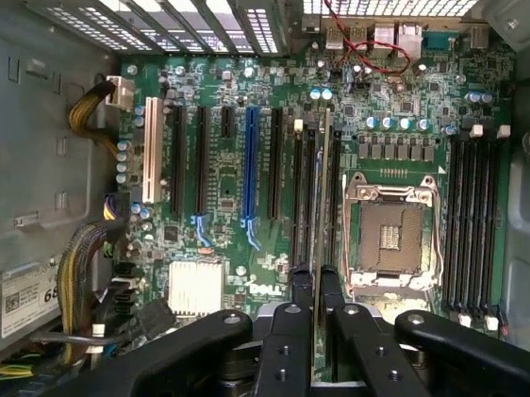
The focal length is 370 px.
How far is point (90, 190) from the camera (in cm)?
29.0
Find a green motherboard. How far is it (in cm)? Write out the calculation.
Pixel: (396, 124)
Edge pixels: (122, 178), (450, 175)
Apparent span = √((450 - 122)² + (178 - 175)²) = 328 px
Real span ≈ 27.0 cm
Depth = focal length · real span / apparent span = 370 · 27.0 / 328 = 30.5 cm
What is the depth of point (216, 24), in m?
0.239
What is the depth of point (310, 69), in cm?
30.3
